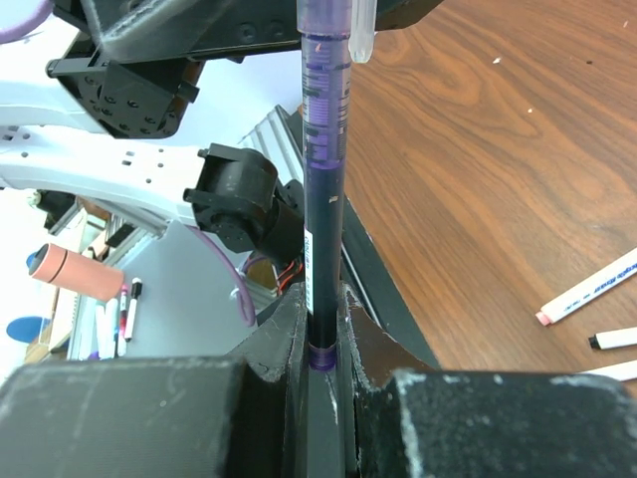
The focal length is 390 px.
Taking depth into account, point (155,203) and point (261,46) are 278 millimeters apart.
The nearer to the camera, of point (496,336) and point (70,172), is point (496,336).
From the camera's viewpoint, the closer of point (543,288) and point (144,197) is point (543,288).
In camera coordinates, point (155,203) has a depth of 367 millimeters.
